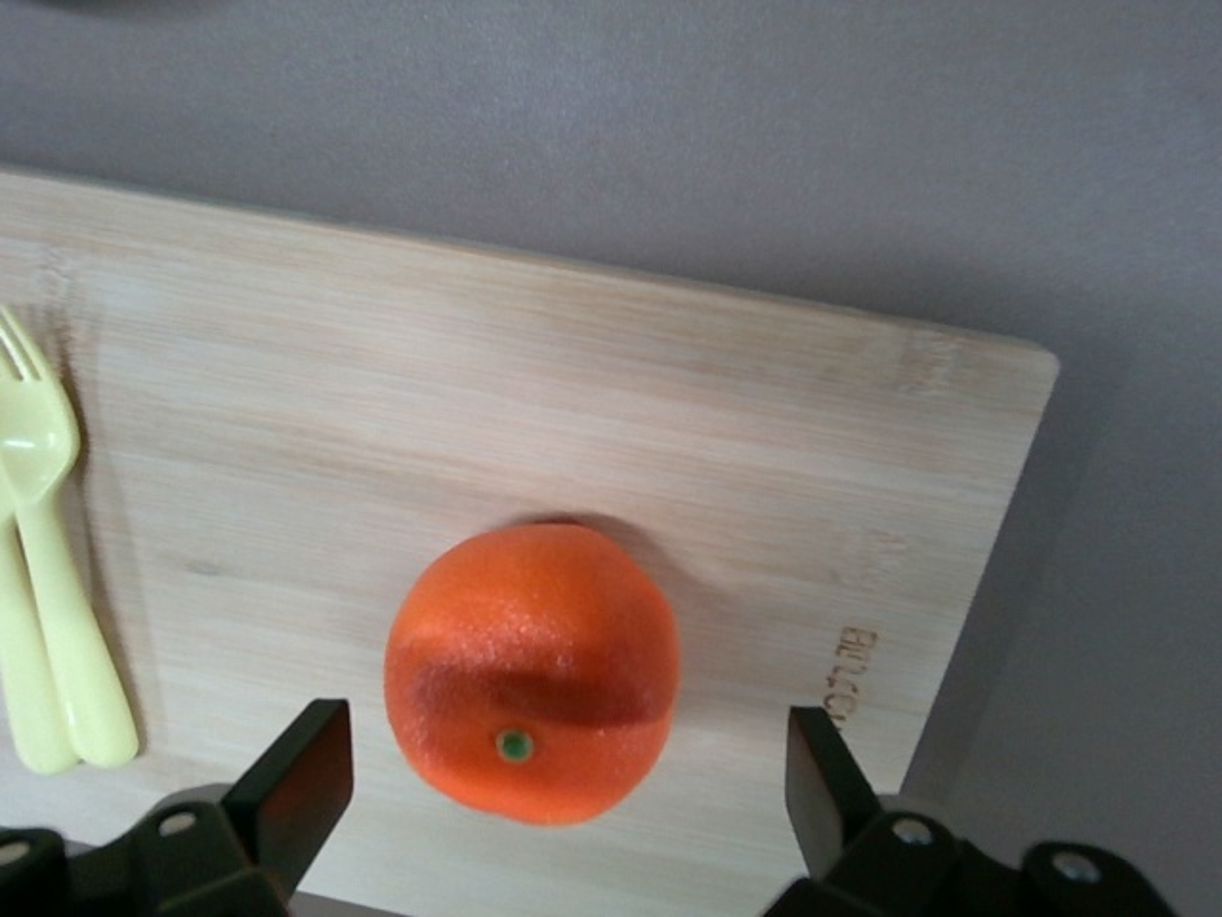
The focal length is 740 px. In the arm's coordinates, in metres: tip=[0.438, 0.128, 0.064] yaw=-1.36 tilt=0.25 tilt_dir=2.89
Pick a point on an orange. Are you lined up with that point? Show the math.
Orange: at (531, 673)
Going straight down, the gripper lands at: (572, 740)
Error right in the image ≈ -0.009 m
Error up in the image ≈ 0.017 m
Image right, in the arm's axes = (cos(yaw), sin(yaw)) = (cos(-1.36), sin(-1.36)) = (0.209, -0.978)
Image up, in the arm's axes = (-sin(yaw), cos(yaw)) = (0.978, 0.209)
Move = error right × image right + error up × image up = -0.009 × (0.209, -0.978) + 0.017 × (0.978, 0.209) = (0.015, 0.012) m
Goal = tip + move = (0.438, 0.128) + (0.015, 0.012) = (0.453, 0.140) m
Distance to move = √(0.015² + 0.012²) = 0.019 m
Lined up (within 0.02 m)? 0.019 < 0.02, so yes
